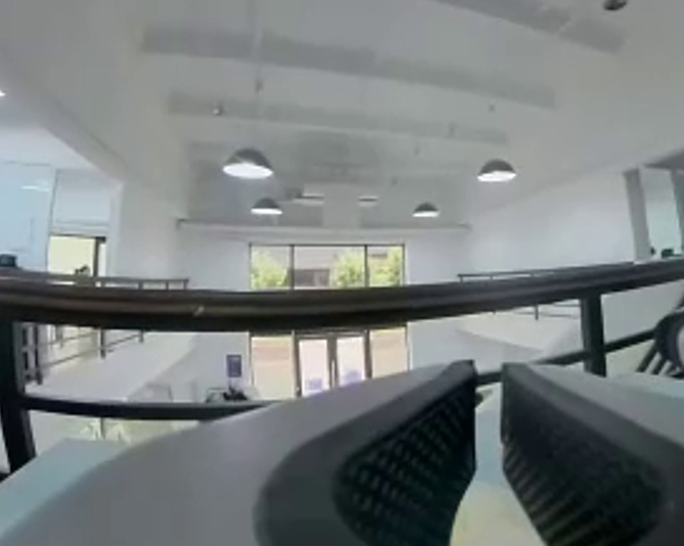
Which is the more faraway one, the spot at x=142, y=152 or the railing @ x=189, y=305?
The spot at x=142, y=152.

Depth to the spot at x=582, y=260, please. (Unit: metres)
Its depth is about 4.736 metres.

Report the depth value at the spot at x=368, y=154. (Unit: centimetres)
The camera is 650.0 centimetres from the spot at x=368, y=154.

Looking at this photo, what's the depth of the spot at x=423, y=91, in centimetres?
Looks like 483.5 centimetres.

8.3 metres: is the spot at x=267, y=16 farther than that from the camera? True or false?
False.

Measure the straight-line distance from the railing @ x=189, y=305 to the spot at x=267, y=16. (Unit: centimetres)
Straight line: 406.2 centimetres.

